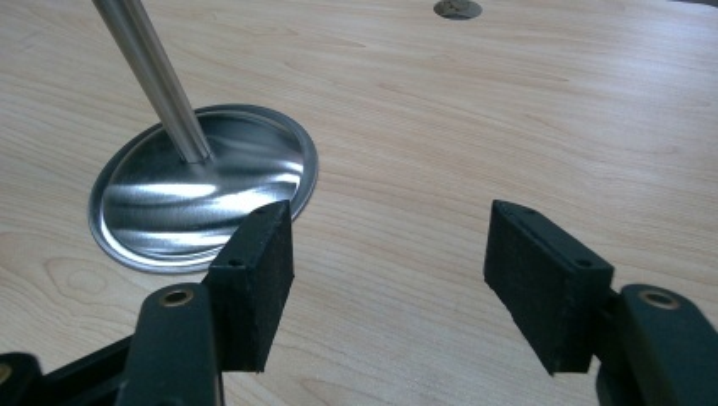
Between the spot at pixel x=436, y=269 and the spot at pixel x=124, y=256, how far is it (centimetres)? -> 17.3 cm.
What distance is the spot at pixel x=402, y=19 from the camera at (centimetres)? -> 37.1 cm.
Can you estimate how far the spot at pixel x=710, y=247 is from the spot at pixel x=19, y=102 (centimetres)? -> 49.8 cm.
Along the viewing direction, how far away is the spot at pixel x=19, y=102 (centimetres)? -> 30.7 cm.
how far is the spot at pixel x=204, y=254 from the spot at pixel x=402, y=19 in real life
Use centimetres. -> 30.1 cm.
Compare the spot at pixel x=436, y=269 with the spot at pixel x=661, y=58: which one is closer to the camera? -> The spot at pixel x=436, y=269.
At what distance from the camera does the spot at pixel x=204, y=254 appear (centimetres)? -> 20.4 cm.
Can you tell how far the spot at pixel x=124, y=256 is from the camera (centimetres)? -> 20.5 cm.
